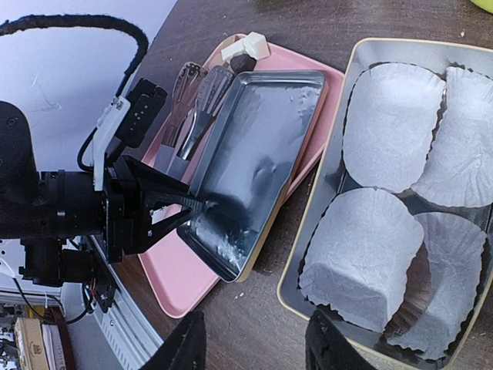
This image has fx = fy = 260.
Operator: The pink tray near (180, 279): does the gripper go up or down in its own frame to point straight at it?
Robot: down
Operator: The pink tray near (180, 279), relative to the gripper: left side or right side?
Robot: left
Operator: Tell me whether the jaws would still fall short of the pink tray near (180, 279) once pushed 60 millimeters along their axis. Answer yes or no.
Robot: yes
